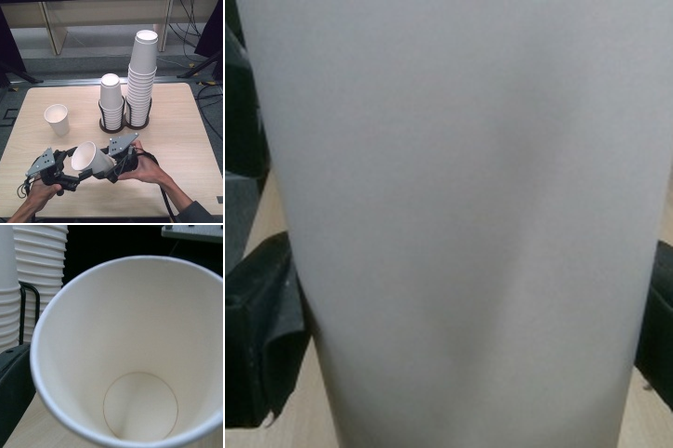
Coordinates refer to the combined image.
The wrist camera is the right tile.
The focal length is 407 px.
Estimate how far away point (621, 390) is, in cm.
7.6
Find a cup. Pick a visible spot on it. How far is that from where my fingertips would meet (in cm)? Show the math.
Where the fingertips would meet: at (452, 247), depth ≈ 11.2 cm
Cup: at (474, 214), depth ≈ 5.2 cm
Ahead = object depth - fingertip depth = 5.2 - 11.2 = -6.0 cm
Right of the fingertips ≈ -0.2 cm
Down from the fingertips ≈ -0.8 cm
Total distance = √(ahead² + right² + down²) = √((-6.0)² + (-0.2)² + (-0.8)²) = 6.1 cm
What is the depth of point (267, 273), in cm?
7.3
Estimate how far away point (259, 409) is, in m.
0.067
